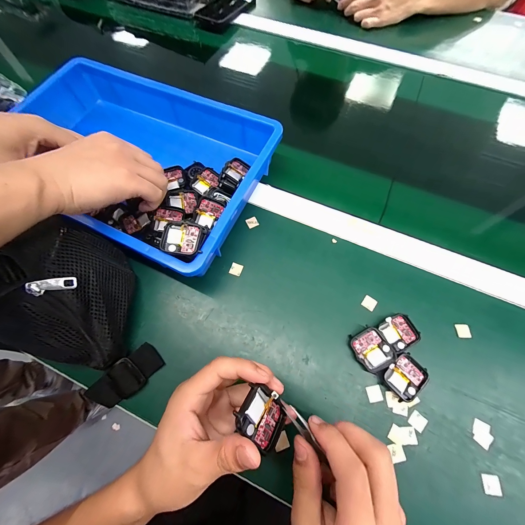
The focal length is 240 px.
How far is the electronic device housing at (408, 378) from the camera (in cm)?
26.9
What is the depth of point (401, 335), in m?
0.281
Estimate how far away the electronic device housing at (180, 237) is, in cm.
26.7
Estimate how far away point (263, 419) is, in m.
0.185
